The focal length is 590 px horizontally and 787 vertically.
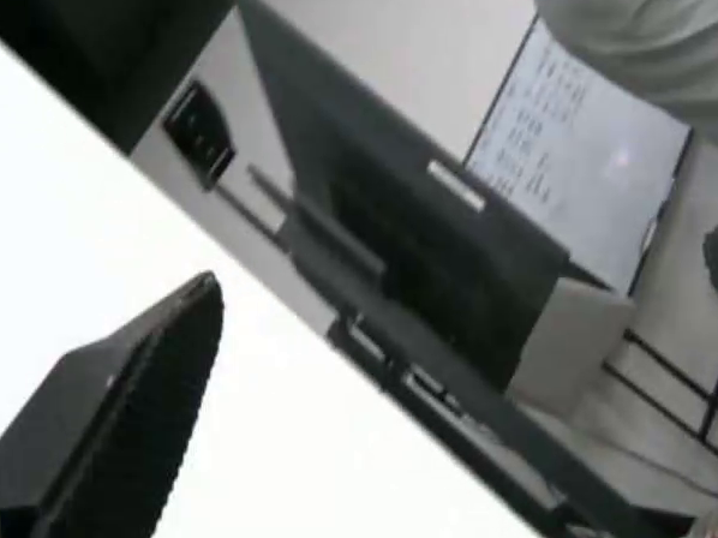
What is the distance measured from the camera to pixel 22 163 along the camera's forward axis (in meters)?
0.853

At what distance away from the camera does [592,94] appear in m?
2.833

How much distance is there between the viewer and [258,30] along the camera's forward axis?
80.2 cm

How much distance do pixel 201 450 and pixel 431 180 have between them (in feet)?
1.245

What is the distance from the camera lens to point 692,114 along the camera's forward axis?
1.151m

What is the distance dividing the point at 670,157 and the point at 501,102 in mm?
862

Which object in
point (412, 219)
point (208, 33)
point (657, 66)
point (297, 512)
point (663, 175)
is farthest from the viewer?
point (208, 33)

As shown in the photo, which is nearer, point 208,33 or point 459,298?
point 459,298

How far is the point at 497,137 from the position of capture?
2825mm

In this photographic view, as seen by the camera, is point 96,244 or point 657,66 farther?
point 657,66

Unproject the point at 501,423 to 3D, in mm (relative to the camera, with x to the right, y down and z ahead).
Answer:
(205, 165, 833)

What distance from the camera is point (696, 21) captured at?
40.84 inches

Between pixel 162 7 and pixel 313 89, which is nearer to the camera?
pixel 313 89

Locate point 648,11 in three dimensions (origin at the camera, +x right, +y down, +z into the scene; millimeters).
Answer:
(571, -379, 1075)

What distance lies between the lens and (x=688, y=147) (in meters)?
2.860

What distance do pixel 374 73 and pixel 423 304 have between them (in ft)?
7.307

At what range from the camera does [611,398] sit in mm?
2962

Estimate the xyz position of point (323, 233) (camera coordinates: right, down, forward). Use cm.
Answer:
(-5.2, -4.2, 90.5)

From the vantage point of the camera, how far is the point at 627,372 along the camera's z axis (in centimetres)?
292.3

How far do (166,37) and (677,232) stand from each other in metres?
2.825

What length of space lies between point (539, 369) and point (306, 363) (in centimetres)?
131.0

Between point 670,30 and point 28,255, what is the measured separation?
1.133 meters

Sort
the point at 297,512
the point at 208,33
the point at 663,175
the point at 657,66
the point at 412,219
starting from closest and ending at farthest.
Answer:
the point at 297,512 < the point at 412,219 < the point at 657,66 < the point at 663,175 < the point at 208,33
